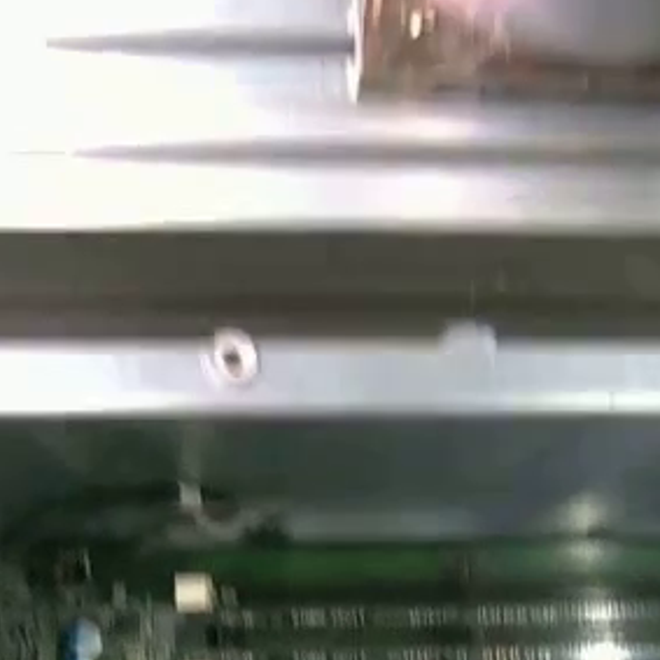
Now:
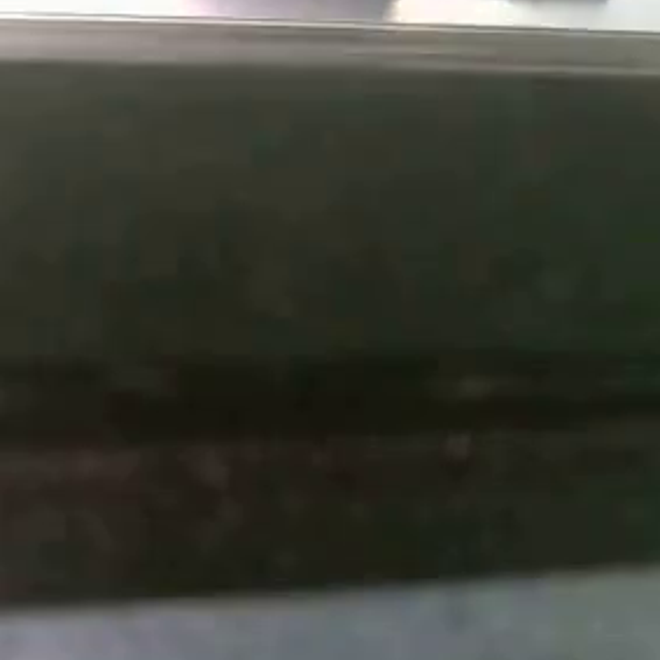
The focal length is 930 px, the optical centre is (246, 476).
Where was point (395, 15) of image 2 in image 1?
out of view
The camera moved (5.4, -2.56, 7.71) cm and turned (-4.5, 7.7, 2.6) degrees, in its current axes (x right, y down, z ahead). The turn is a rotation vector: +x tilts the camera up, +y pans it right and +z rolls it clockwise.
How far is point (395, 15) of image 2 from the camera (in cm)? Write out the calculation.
Match in image 1: out of view, so can't triangulate
Depth ≈ 22.1 cm
